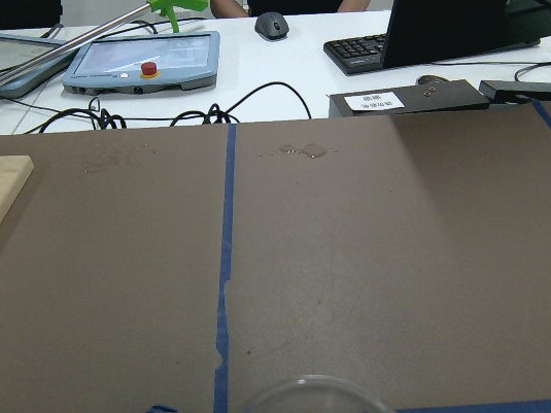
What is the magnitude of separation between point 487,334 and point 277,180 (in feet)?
0.851

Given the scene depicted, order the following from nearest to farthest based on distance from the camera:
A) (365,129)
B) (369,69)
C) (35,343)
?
1. (35,343)
2. (365,129)
3. (369,69)

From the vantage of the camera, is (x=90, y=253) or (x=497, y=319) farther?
(x=90, y=253)

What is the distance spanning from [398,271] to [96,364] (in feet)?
0.857

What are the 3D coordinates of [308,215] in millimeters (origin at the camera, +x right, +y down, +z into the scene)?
(33, 9, 483)

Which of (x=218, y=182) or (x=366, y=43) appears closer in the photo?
(x=218, y=182)

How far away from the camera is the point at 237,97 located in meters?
0.887

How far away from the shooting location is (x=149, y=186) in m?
0.524

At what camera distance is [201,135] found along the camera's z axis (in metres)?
0.601

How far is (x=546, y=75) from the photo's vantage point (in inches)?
36.32

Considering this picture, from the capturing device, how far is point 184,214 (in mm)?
488

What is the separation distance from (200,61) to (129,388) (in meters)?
0.735

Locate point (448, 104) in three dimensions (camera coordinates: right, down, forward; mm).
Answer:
(258, -152, 715)

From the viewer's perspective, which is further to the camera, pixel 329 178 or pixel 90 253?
pixel 329 178

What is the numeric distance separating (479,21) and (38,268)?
62.4 centimetres

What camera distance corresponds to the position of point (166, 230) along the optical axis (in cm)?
47.1

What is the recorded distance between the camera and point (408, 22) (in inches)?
24.19

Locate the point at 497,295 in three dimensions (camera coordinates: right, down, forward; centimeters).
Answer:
(18.7, 7.5, 40.2)

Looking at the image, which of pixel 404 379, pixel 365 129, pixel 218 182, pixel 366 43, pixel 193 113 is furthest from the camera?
pixel 366 43

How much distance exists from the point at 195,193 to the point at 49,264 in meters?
0.159

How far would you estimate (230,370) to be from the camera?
13.94 inches

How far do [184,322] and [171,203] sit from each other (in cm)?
15.6

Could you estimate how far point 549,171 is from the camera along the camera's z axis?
1.741 ft
